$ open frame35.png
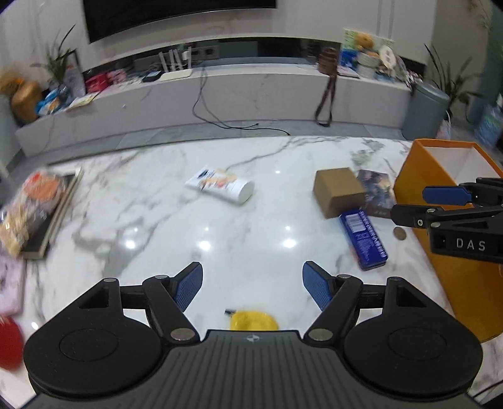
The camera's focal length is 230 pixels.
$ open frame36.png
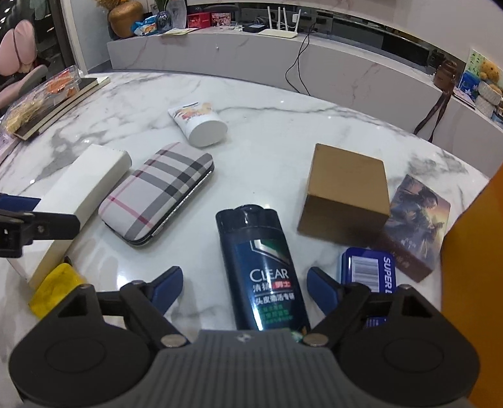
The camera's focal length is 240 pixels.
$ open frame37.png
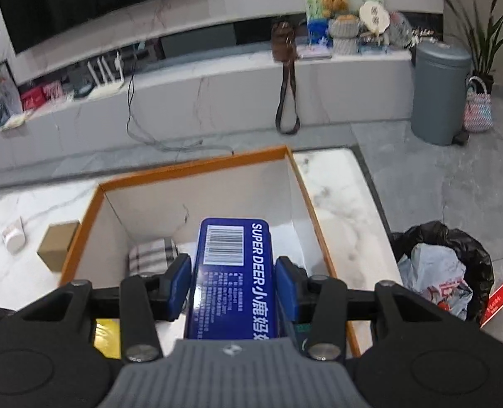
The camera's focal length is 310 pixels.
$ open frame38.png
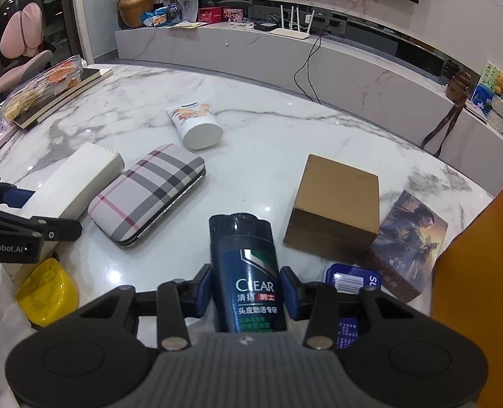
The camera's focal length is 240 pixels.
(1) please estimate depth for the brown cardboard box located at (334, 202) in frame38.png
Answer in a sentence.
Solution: The brown cardboard box located at (334, 202) in frame38.png sits about 15.2cm away.
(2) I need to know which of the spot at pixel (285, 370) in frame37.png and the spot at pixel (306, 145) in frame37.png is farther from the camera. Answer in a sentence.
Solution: The spot at pixel (306, 145) in frame37.png is farther.
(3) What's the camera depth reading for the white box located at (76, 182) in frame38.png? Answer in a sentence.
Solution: The camera is 17.6cm from the white box located at (76, 182) in frame38.png.
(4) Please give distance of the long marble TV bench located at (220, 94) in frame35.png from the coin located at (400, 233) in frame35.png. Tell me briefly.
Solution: About 120.5cm apart.
